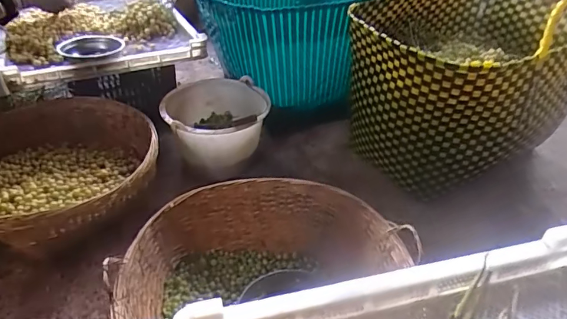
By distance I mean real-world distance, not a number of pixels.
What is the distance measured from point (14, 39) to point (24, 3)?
0.165m

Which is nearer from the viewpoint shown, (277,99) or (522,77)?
(522,77)

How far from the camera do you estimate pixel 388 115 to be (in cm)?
111.2

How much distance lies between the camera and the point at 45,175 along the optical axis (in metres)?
1.070

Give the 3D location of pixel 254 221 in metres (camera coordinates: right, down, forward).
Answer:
(-0.067, 0.140, 0.993)

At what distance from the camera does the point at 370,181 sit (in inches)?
50.68

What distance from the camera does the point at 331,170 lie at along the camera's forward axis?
134.9 centimetres

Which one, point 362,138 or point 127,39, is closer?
point 362,138

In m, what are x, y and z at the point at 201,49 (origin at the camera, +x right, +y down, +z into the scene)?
(-0.232, -0.313, 1.208)

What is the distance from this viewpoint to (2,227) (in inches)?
34.10

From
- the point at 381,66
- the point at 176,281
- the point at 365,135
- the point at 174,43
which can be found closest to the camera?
the point at 176,281

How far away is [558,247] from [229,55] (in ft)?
3.217

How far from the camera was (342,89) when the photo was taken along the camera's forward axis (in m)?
1.320

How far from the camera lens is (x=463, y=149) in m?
1.084

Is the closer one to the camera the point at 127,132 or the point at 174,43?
the point at 127,132

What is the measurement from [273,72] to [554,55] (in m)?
0.708

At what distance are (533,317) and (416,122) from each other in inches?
22.93

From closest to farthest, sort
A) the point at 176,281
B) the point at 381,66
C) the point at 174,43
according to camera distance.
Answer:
the point at 176,281 < the point at 381,66 < the point at 174,43

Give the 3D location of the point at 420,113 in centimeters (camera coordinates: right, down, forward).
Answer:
(32.9, -11.1, 105.2)

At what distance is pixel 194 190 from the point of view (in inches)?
36.69

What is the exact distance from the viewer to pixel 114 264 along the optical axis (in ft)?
2.446

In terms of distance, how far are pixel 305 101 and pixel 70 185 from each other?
0.699m

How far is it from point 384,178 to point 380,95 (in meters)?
0.256
